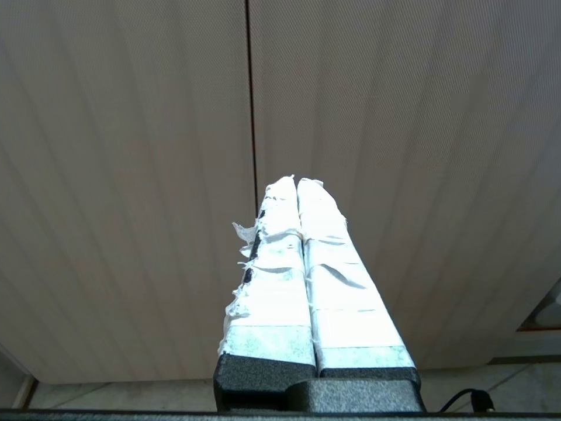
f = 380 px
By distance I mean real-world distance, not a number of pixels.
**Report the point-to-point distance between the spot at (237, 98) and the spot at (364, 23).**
They're about 11.4 centimeters apart.

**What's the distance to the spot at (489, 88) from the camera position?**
Depth: 33.3 centimeters.

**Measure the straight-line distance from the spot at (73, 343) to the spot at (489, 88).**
Around 66.5 centimeters.

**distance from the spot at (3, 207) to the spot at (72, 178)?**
Just about 9.7 centimeters.

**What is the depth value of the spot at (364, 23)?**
The camera is 29.0 centimeters from the spot at (364, 23).

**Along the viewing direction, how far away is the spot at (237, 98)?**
Estimated at 32.2 centimeters.

